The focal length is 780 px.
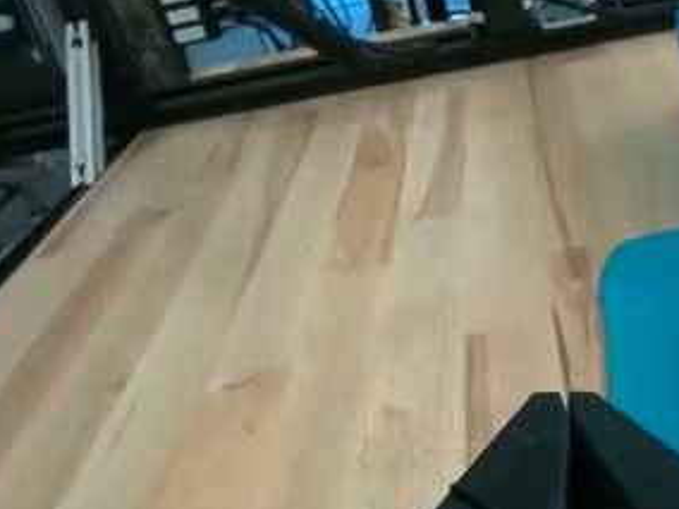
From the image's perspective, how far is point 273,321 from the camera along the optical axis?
1.439ft

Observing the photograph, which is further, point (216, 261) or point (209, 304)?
point (216, 261)

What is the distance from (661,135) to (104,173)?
47.1cm

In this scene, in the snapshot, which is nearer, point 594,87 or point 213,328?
point 213,328

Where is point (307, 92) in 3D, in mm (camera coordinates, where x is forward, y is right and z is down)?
(767, -26, -152)

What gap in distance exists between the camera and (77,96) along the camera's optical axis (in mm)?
746

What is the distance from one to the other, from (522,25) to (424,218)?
31.0 cm

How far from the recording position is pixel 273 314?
44.4cm

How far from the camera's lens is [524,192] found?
483mm

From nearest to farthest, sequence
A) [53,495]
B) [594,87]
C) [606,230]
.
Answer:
[53,495] < [606,230] < [594,87]

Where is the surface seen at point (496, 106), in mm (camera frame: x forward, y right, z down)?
(624, 126, -119)

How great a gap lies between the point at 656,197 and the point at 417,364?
18.2 centimetres

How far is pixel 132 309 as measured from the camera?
0.496m

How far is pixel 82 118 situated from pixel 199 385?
0.409 metres

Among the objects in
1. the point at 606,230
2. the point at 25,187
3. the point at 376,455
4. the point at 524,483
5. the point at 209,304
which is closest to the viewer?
the point at 524,483

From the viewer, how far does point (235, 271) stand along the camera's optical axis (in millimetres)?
502

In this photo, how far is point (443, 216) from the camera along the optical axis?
485mm

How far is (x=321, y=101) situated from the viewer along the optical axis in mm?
751

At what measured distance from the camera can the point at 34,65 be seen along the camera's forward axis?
2.723ft

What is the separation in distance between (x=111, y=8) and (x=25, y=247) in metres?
0.254

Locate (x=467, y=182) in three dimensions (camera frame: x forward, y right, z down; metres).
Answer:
(0.516, 0.085, -0.048)

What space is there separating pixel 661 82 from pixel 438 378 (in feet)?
1.176

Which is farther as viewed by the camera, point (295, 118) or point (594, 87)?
point (295, 118)
